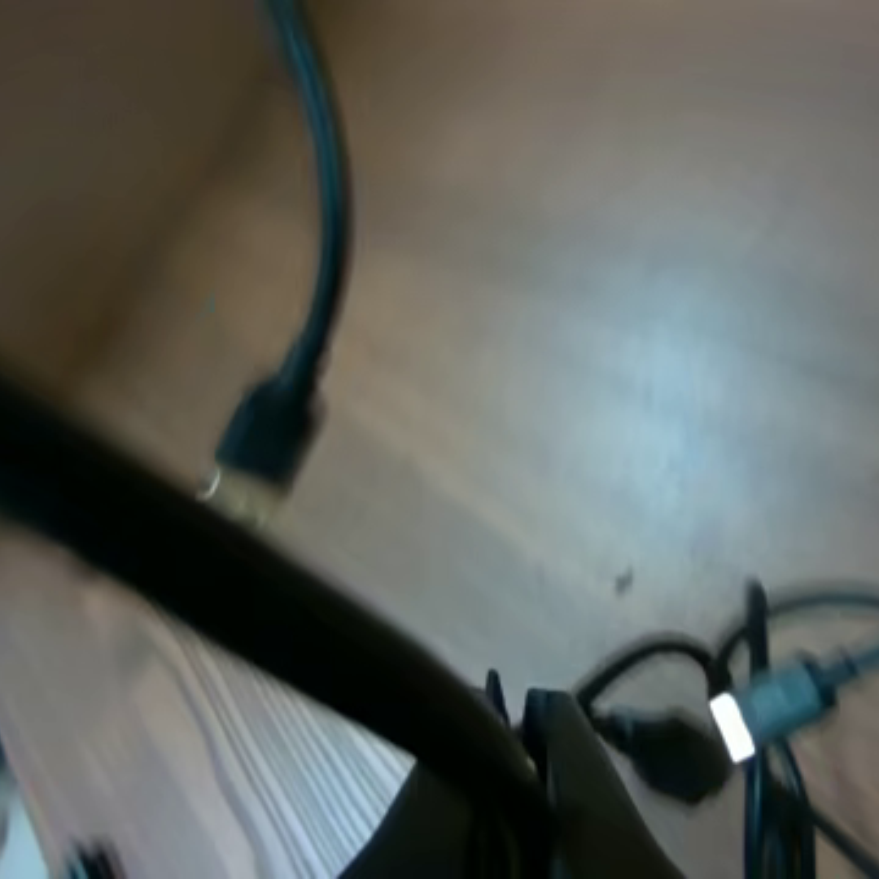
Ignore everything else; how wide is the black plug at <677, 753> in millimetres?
49
